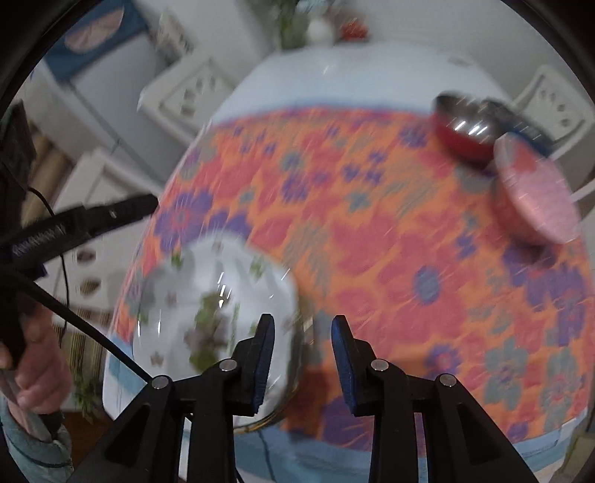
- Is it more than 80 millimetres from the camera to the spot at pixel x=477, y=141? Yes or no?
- Yes.
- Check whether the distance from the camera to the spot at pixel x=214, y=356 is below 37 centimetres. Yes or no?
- Yes.
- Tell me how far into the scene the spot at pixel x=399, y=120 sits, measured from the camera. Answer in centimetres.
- Somewhere near 29.4 centimetres.
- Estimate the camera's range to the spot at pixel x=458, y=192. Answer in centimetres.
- Maybe 22.5 centimetres.
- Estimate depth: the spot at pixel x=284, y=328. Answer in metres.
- About 0.169 metres.
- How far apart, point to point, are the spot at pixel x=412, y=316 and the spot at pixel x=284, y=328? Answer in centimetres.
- My estimate is 12.0 centimetres.
